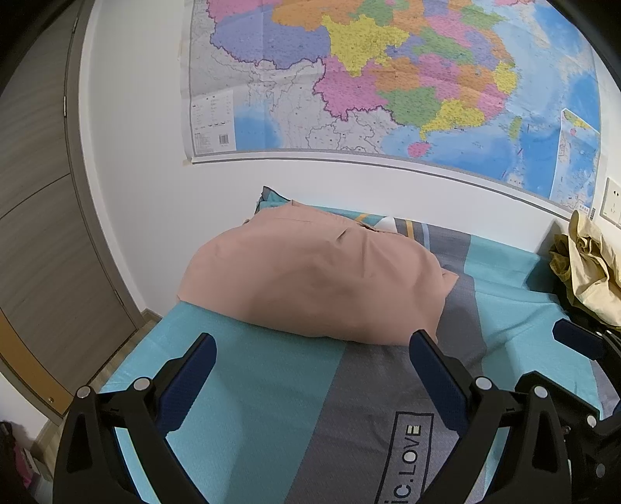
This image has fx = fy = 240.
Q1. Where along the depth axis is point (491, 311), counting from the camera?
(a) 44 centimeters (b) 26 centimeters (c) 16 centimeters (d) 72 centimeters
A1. (b)

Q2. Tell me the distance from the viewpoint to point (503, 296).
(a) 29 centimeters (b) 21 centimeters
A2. (a)

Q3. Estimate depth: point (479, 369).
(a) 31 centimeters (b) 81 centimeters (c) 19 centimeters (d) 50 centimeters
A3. (c)

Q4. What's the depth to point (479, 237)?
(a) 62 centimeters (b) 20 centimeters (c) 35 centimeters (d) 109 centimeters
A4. (c)

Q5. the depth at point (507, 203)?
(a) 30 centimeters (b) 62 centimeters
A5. (a)

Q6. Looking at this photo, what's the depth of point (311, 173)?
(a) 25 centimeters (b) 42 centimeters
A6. (b)

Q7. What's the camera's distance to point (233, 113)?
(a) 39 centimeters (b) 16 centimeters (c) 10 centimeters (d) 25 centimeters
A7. (a)

